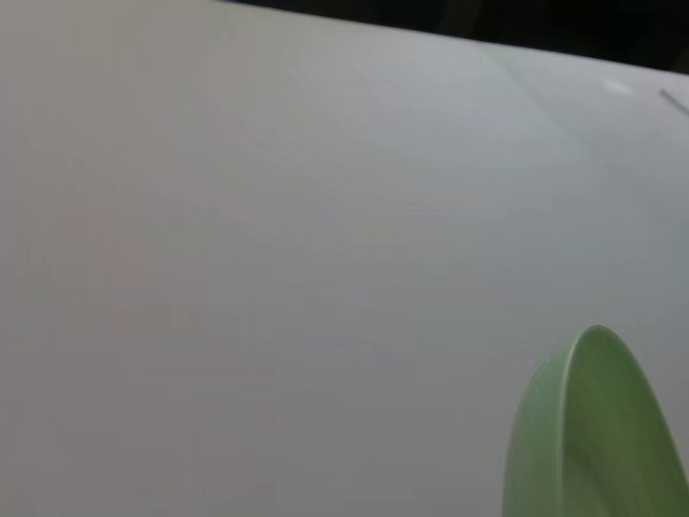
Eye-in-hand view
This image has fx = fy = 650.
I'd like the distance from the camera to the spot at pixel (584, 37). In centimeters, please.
The camera is 151.9 centimeters from the spot at pixel (584, 37).
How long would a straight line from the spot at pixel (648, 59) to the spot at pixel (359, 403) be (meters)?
It's about 1.473 meters.
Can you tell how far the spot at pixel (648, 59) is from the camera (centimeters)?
The spot at pixel (648, 59) sits about 151.3 centimeters away.
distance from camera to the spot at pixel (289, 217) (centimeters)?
It's roughly 42.2 centimeters from the lens.
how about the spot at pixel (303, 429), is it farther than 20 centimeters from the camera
Yes.
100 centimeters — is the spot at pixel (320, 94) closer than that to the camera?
Yes.
